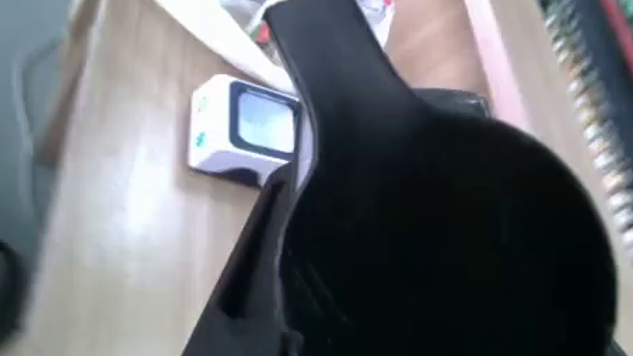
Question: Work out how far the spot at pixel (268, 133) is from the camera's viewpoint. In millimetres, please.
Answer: 486 millimetres

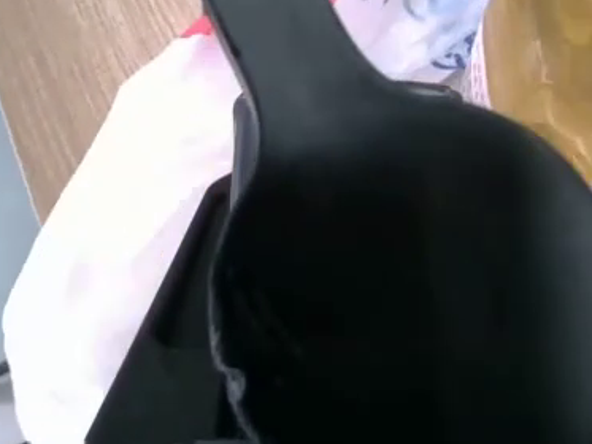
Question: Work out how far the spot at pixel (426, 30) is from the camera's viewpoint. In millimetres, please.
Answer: 208 millimetres

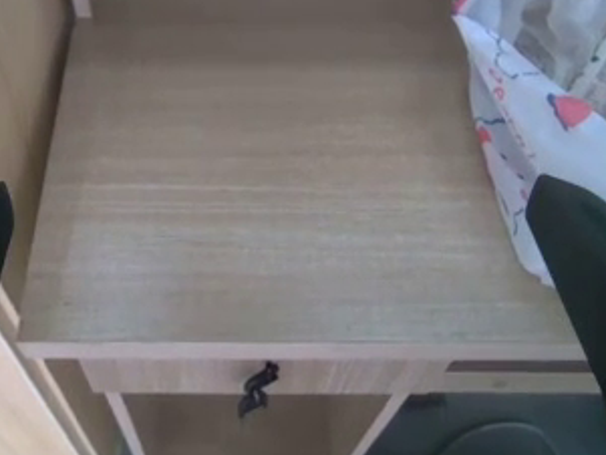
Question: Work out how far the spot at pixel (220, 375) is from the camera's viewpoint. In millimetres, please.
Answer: 506 millimetres

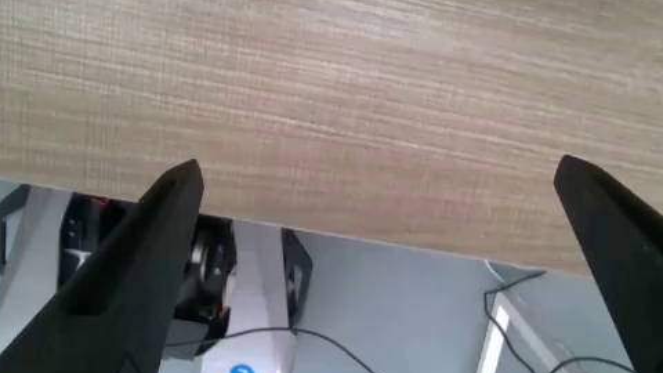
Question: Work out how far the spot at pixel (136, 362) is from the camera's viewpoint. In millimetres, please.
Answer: 83 millimetres

